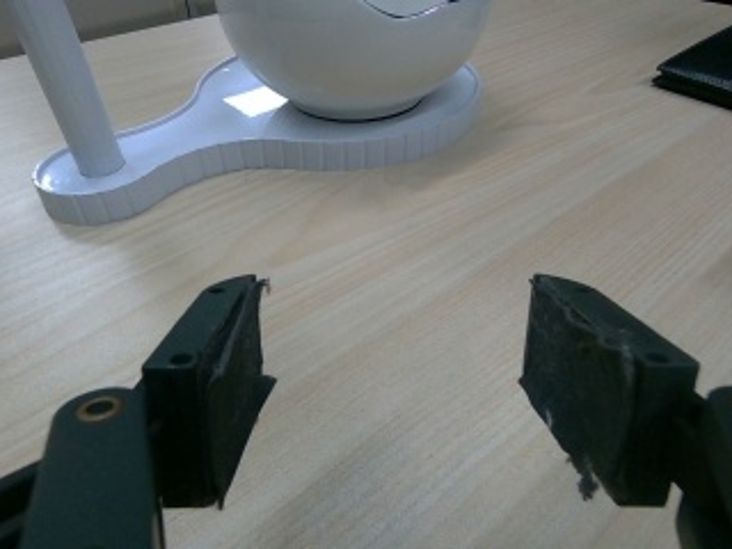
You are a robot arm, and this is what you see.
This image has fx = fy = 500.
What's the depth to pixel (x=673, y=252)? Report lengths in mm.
194 millimetres
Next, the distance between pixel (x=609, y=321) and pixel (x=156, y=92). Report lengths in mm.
322 millimetres
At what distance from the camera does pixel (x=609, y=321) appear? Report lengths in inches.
3.1 inches
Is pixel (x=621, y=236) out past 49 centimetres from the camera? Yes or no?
no
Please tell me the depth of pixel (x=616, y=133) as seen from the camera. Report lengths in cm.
27.1 centimetres
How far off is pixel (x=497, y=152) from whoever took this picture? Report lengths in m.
0.255 metres
